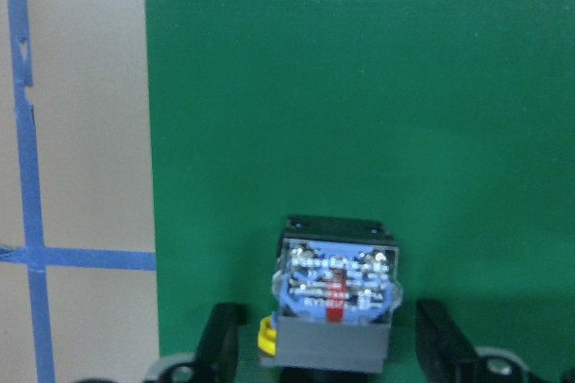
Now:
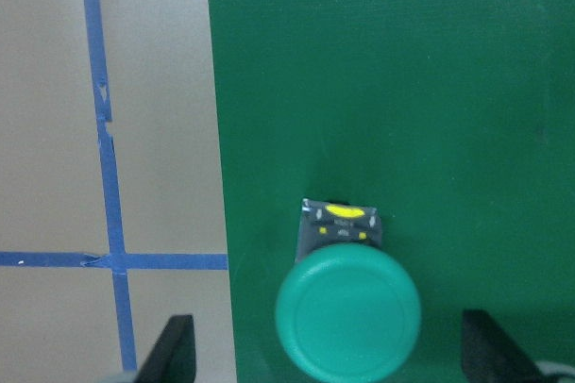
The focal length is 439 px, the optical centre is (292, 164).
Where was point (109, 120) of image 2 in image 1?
[30, 84]
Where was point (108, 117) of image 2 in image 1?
[28, 81]
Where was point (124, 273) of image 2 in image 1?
[42, 270]
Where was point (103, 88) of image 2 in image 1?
[23, 44]
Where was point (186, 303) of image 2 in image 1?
[112, 307]
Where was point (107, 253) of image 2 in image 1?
[22, 245]
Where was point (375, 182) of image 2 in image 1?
[346, 176]
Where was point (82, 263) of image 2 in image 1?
out of view
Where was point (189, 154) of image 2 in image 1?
[125, 131]
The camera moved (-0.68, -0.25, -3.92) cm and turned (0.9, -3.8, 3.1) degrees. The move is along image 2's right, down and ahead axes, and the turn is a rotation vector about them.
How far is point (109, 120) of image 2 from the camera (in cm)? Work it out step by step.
In image 1: (30, 84)
Lens distortion: small
Without the rotation = (30, 84) rotated by (-0.9, 3.8, -3.1) degrees = (65, 107)
Disparity in x = 65 - 109 = -44 px
Pixels from centre = 65 - 292 = -227 px
Depth = (focal length * move right - pixels from centre * move ahead) / disparity = (439 * (-0.68) - (-227) * (-3.92)) / (-44) = (-298.52 - 889.84) / (-44) = -1188.36 / (-44) = 27.0 cm
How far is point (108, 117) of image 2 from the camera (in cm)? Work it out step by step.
In image 1: (28, 81)
Lens distortion: small
Without the rotation = (28, 81) rotated by (-0.9, 3.8, -3.1) degrees = (63, 104)
Disparity in x = 63 - 108 = -45 px
Pixels from centre = 63 - 292 = -229 px
Depth = (focal length * move right - pixels from centre * move ahead) / disparity = (439 * (-0.68) - (-229) * (-3.92)) / (-45) = (-298.52 - 897.68) / (-45) = -1196.2 / (-45) = 26.6 cm
